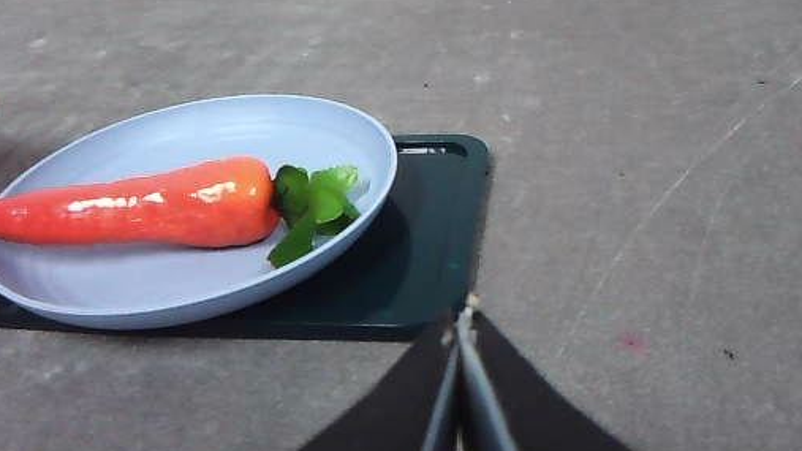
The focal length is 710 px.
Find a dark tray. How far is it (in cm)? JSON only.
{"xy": [407, 271], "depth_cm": 32.9}
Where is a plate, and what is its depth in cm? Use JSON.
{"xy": [111, 287], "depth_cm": 33.0}
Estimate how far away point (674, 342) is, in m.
0.287
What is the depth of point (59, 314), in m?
0.287
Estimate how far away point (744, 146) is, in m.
0.407
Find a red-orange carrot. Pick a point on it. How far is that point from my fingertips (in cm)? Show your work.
Where the fingertips would meet: at (465, 362), depth ≈ 12.3 cm
Red-orange carrot: at (214, 201), depth ≈ 32.3 cm
Forward = object depth - fingertip depth = 32.3 - 12.3 = 20.0 cm
Right of the fingertips ≈ -11.2 cm
Down from the fingertips ≈ -2.5 cm
Distance = √(forward² + right² + down²) = √(20.0² + (-11.2)² + (-2.5)²) = 23.1 cm
